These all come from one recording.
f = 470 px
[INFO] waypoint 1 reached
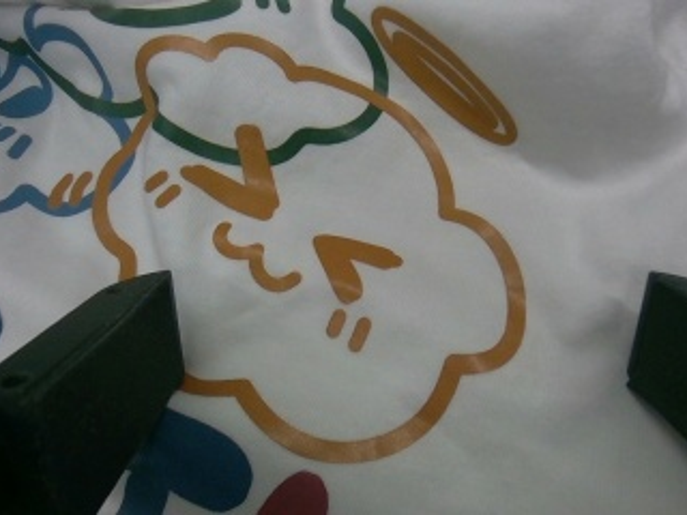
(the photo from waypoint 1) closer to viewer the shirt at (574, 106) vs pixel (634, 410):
Pixel (634, 410).
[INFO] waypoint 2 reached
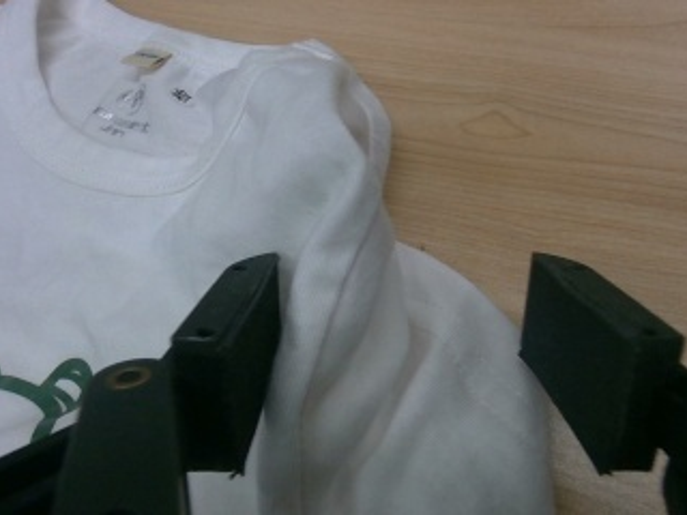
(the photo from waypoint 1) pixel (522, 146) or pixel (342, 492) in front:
Pixel (342, 492).
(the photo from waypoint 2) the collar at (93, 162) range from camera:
6.3 inches.
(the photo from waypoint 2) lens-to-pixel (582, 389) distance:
2.9 inches.
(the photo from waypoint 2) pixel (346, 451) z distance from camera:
3.2 inches.
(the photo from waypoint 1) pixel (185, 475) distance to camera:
3.1 inches.
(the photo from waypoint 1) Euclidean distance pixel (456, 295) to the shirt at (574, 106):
2.0 inches.
